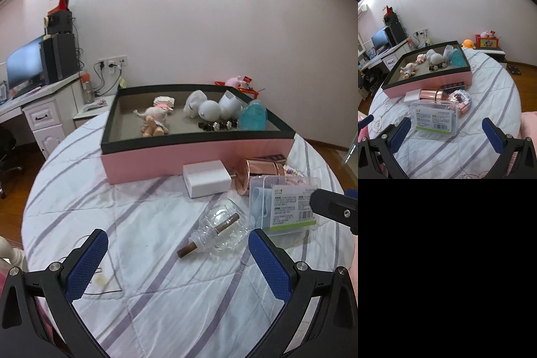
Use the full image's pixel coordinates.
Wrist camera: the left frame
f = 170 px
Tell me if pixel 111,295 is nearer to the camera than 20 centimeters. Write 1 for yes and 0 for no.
1

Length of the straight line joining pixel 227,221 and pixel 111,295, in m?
0.129

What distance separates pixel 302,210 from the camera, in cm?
14.1

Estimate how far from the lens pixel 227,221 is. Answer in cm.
15.9

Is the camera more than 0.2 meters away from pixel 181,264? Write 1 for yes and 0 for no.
0

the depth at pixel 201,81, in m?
1.265

